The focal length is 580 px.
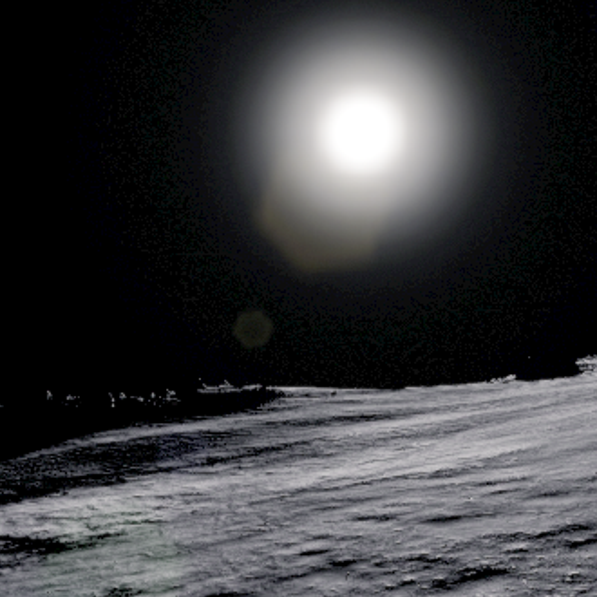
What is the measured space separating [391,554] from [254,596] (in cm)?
208

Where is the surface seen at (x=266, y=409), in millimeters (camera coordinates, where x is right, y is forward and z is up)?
(-4244, 71361, -14710)

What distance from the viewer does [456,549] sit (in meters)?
7.73

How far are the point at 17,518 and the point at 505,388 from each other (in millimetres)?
70033

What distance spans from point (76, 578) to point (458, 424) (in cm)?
2495

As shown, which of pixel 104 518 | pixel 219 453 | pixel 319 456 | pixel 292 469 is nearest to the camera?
pixel 104 518

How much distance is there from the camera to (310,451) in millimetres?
31447

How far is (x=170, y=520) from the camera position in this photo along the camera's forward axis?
16873mm

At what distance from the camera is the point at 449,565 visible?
280 inches

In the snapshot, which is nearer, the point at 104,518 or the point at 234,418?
the point at 104,518

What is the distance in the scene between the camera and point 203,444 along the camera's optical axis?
43.8 meters

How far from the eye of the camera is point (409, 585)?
21.8 ft

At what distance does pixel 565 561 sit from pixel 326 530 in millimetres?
4925

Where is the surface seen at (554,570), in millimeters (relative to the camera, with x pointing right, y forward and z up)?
(2720, 6264, -3004)

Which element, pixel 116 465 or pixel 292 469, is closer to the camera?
pixel 292 469

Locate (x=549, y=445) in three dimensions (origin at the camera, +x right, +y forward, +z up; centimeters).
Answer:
(671, 1639, -425)

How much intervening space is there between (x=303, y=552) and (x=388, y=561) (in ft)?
6.29

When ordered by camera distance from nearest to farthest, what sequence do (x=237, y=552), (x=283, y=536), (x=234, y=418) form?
(x=237, y=552) < (x=283, y=536) < (x=234, y=418)

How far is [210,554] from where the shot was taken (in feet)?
34.3

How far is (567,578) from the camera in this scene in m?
5.99

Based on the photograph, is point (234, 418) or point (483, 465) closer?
point (483, 465)

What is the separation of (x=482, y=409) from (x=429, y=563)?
37880 mm

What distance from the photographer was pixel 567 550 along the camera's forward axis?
6834 mm
